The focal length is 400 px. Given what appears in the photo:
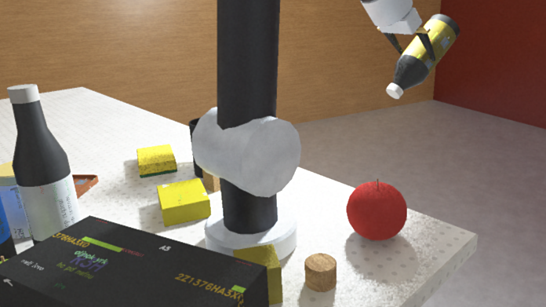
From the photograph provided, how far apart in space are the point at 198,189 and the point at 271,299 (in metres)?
0.27

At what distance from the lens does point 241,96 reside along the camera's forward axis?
18.15 inches

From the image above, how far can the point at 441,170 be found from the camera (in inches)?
94.47

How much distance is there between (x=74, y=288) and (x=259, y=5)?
1.084ft

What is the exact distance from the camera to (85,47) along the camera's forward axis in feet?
8.64

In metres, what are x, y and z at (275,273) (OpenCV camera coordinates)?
(0.003, 0.128, 0.435)

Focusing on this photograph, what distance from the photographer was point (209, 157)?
0.49 metres

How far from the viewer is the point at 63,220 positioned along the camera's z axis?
523 millimetres

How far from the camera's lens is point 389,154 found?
105.92 inches

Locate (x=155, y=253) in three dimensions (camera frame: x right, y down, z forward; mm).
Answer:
(-117, 99, 409)

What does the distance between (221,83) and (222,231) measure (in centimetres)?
19.3

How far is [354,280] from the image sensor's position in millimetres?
478

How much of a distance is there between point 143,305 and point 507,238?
1792 mm

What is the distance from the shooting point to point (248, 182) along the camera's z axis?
46.2 centimetres

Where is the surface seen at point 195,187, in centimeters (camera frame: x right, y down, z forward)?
(-12.7, 5.5, 66.9)

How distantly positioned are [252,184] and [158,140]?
60.4cm

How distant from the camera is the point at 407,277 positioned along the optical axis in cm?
47.7
